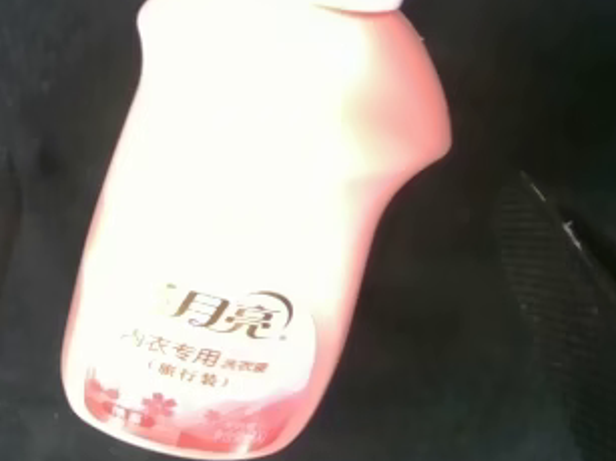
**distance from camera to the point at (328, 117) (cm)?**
8.9 centimeters.

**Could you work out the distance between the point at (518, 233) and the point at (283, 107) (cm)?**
5.6 centimeters.

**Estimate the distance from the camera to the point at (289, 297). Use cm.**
10.2 centimeters.

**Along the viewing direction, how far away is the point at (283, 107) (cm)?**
8.8 centimeters.

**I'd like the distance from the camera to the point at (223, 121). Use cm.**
9.0 centimeters.

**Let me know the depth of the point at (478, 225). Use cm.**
13.4 centimeters.

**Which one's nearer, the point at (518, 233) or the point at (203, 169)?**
The point at (203, 169).

